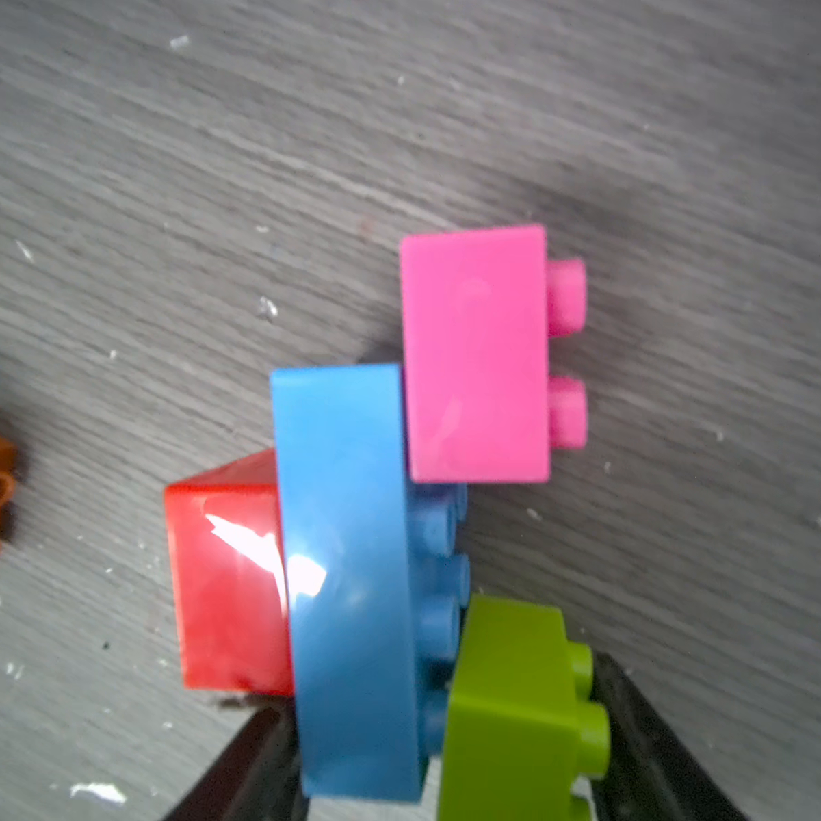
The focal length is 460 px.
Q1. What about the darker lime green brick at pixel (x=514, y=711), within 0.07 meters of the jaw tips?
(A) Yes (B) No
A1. (A) Yes

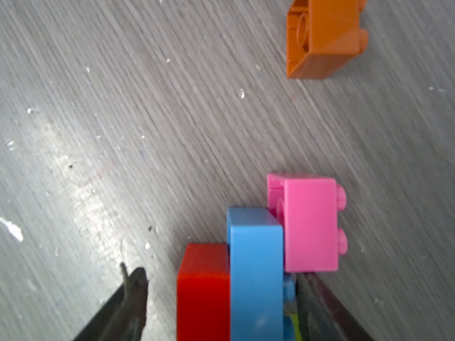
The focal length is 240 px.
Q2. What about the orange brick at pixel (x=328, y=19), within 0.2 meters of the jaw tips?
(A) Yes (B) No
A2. (A) Yes

